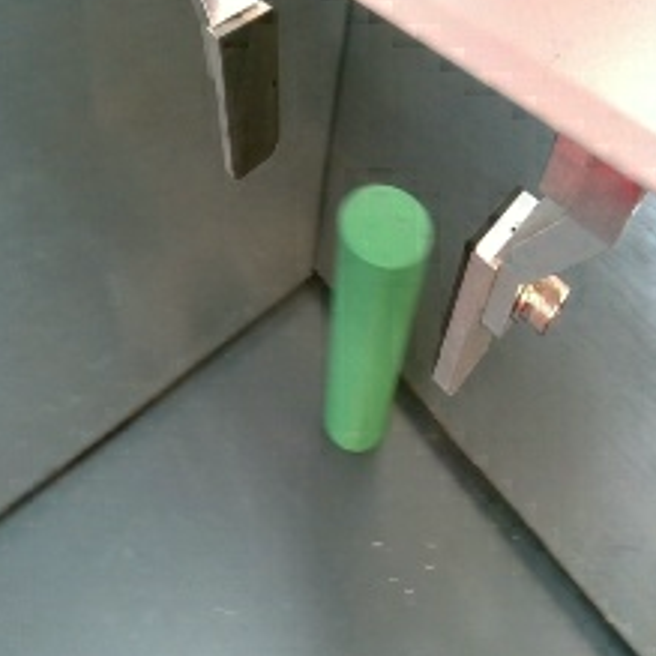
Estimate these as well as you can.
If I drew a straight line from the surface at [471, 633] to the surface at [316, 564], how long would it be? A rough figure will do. approx 70 mm
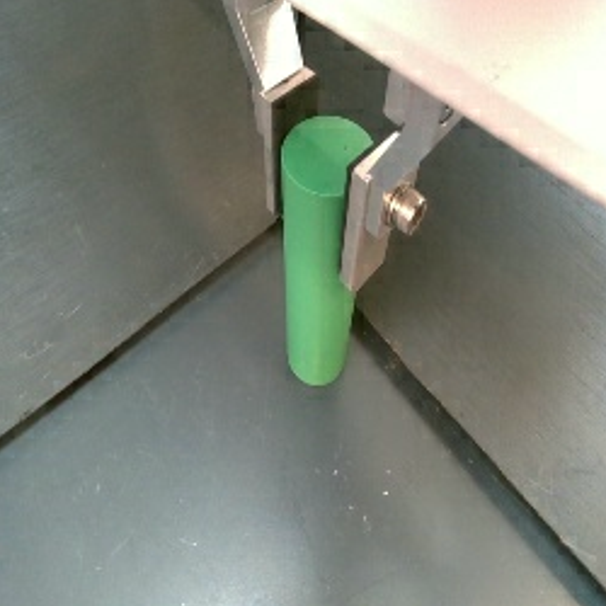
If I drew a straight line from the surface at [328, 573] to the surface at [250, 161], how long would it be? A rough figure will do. approx 173 mm
